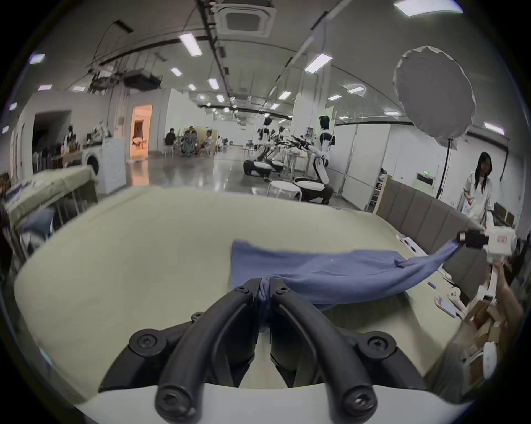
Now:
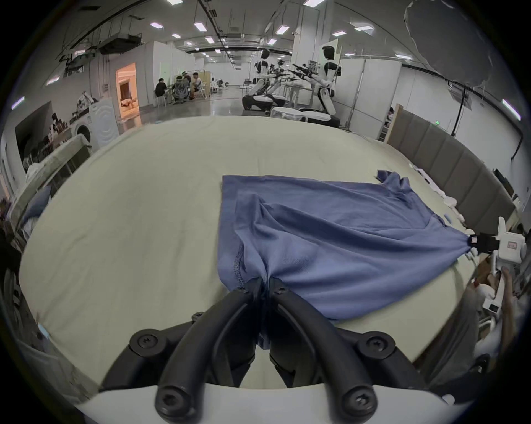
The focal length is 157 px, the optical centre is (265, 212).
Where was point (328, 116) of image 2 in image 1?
[322, 185]
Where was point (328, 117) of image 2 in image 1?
[322, 186]
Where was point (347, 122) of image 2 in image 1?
[340, 188]
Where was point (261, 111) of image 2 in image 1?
[260, 178]
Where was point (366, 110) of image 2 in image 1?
[358, 176]
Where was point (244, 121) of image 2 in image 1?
[244, 202]
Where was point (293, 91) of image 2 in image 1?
[291, 158]
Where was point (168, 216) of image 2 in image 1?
[175, 308]
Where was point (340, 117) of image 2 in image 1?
[333, 185]
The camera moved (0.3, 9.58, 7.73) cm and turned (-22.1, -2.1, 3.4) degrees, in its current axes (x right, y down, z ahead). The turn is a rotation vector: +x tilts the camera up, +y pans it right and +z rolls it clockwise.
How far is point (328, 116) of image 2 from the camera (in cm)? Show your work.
In image 1: (322, 185)
Lens distortion: too large to triangulate
Estimated depth ~ 211.2 cm
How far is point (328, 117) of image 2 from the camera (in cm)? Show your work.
In image 1: (322, 186)
Lens distortion: too large to triangulate
Estimated depth ~ 210.1 cm
